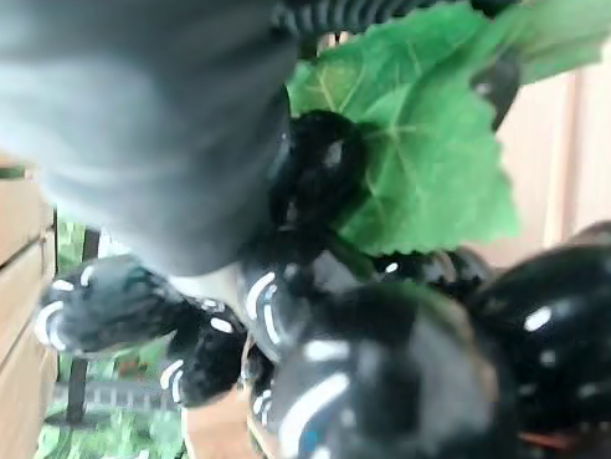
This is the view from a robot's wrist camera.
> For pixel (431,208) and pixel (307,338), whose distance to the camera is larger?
Pixel (431,208)
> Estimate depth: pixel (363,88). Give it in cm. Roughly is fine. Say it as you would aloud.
Nine centimetres
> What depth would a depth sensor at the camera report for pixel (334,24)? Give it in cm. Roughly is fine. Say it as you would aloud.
Seven centimetres
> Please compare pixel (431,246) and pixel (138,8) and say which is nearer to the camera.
Pixel (138,8)
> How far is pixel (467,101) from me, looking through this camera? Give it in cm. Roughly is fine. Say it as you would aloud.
Eight centimetres
